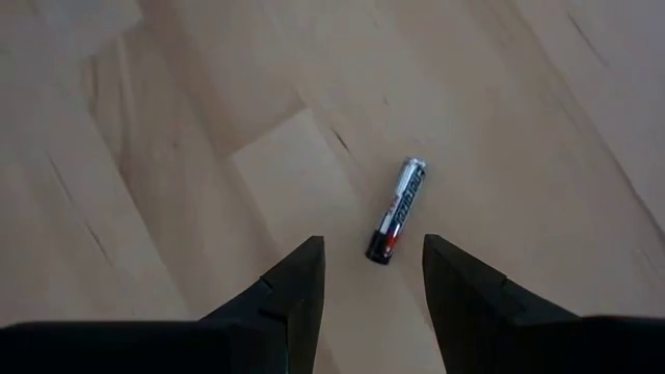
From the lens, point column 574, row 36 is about 13 cm away.
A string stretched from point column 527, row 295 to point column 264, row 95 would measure 12 cm.
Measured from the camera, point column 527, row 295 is 6 cm away.
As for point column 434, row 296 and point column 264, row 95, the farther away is point column 264, row 95.
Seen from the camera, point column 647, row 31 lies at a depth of 12 cm.
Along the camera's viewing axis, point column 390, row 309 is 14 cm out.
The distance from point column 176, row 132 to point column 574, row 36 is 17 cm.
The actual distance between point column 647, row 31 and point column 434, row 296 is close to 13 cm.
